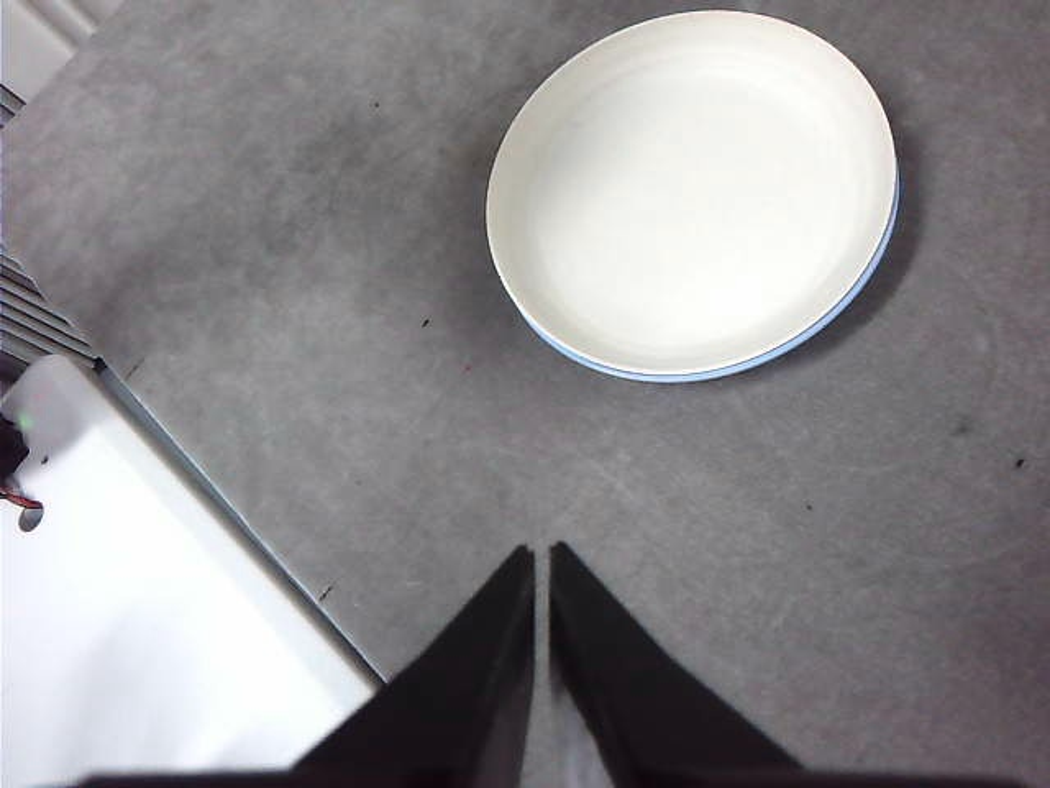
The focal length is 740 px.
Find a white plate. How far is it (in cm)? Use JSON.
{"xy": [689, 189], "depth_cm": 39.4}
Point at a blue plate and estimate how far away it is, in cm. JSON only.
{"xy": [722, 366], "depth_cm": 34.2}
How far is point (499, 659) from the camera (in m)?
0.09
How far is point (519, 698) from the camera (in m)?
0.10
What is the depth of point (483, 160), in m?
0.46
